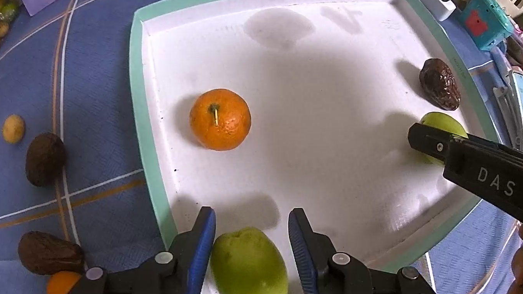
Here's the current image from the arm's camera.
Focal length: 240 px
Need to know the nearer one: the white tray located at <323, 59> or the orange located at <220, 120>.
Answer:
the orange
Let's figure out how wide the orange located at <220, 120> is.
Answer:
3.4 cm
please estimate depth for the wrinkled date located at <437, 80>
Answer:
14.6 cm
